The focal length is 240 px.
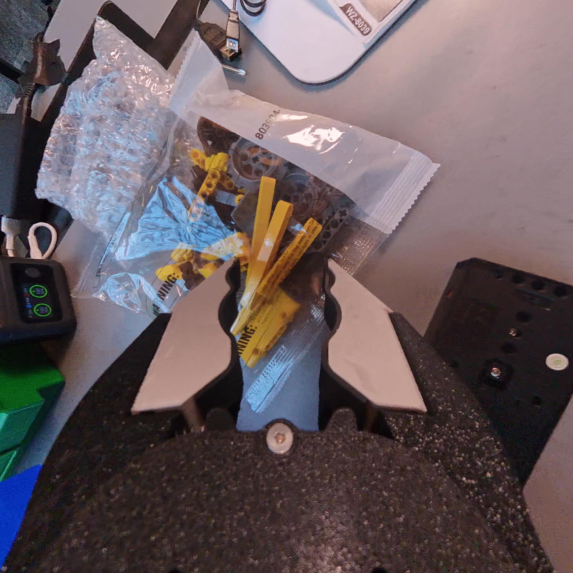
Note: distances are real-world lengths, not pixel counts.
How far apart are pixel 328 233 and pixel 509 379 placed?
11.6 cm

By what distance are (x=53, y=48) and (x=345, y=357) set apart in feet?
1.393

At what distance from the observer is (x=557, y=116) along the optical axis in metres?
0.127

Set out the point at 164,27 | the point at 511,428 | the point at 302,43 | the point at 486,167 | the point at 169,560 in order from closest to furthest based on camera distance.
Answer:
the point at 169,560, the point at 511,428, the point at 486,167, the point at 302,43, the point at 164,27

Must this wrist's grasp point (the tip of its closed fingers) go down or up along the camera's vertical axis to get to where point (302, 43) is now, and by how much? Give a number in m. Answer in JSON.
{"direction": "up", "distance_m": 0.155}

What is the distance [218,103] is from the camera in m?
0.153

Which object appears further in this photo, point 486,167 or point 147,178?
point 147,178

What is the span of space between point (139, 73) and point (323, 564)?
0.254 metres

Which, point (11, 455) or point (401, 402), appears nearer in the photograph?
point (401, 402)

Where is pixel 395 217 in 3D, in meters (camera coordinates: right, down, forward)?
(0.069, -0.044, 0.152)

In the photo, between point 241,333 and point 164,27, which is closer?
point 241,333

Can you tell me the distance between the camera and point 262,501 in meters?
0.043

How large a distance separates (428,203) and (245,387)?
178 millimetres

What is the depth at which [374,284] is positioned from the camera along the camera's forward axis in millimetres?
155

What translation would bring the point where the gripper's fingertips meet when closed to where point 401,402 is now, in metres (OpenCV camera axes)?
(0.030, 0.045, -0.089)

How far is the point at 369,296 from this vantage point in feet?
0.339

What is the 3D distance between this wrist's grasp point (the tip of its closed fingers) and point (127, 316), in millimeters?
168

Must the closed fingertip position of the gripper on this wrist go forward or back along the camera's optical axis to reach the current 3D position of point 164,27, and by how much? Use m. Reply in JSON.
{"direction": "forward", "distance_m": 0.058}

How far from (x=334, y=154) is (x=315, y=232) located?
0.150 feet

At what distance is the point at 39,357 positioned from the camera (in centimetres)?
24.7

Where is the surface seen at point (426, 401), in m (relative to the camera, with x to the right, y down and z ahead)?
(0.037, 0.030, 0.064)

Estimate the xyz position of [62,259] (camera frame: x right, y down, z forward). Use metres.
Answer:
(-0.234, -0.029, 0.251)

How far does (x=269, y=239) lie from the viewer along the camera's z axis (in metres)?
0.139

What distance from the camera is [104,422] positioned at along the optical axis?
0.058 metres

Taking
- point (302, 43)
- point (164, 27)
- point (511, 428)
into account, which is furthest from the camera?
point (164, 27)

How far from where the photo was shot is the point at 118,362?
73mm

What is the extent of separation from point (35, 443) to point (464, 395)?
40.2cm
